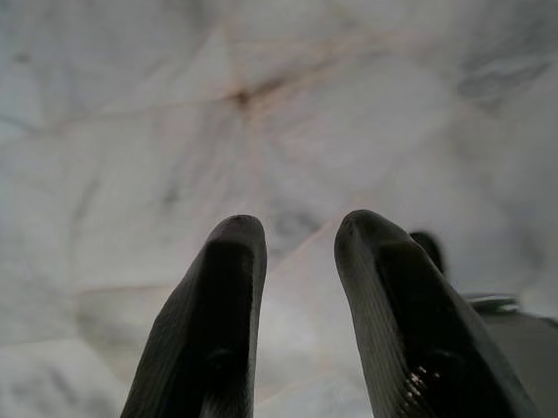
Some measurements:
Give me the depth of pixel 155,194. 75.7 centimetres
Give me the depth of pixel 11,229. 82.0 centimetres
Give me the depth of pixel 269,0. 74.7 centimetres
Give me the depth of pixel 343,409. 66.0 centimetres
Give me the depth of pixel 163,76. 77.2 centimetres
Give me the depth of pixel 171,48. 77.4 centimetres
